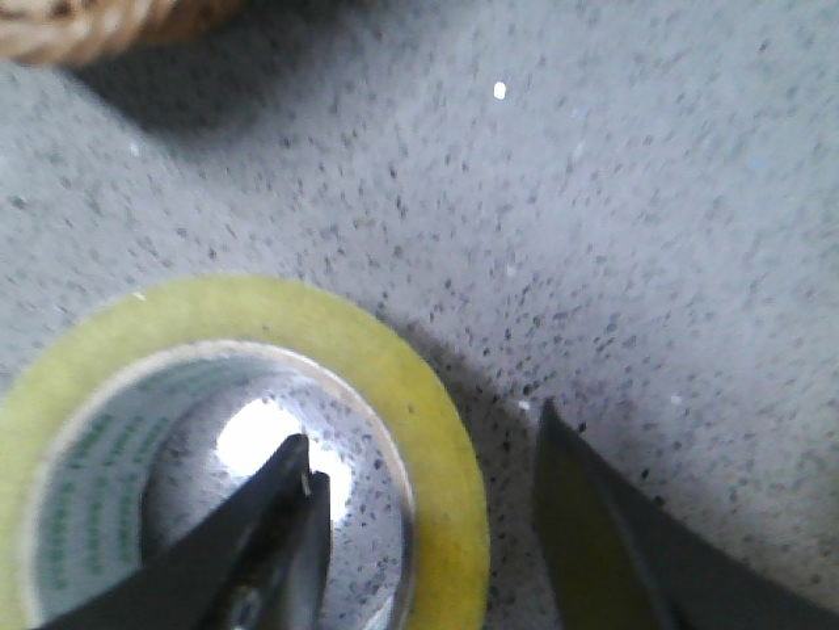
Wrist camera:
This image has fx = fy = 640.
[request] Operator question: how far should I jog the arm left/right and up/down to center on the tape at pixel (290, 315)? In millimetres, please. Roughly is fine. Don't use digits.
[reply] left thirty millimetres / up nineteen millimetres
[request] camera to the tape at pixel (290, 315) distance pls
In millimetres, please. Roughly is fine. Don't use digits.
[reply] one hundred thirty-eight millimetres
